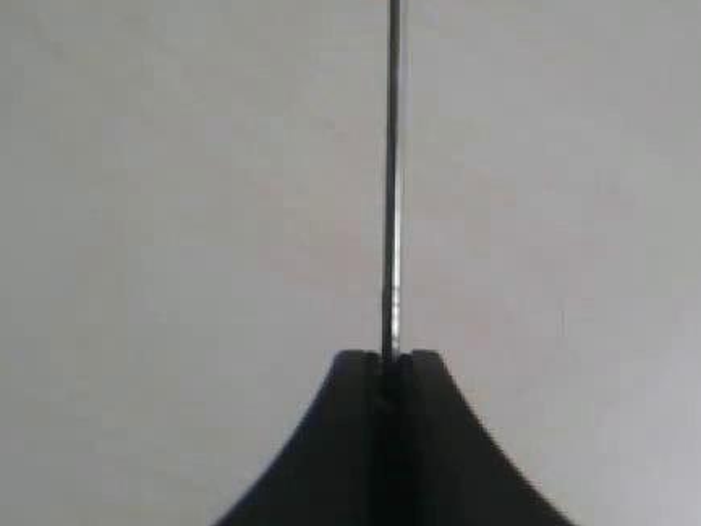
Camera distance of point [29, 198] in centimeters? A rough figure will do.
26 centimeters
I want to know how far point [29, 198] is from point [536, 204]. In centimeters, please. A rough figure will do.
18 centimeters
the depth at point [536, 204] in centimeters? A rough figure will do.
30 centimeters
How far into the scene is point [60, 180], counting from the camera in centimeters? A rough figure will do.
27 centimeters
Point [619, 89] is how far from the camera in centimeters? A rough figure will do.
30 centimeters
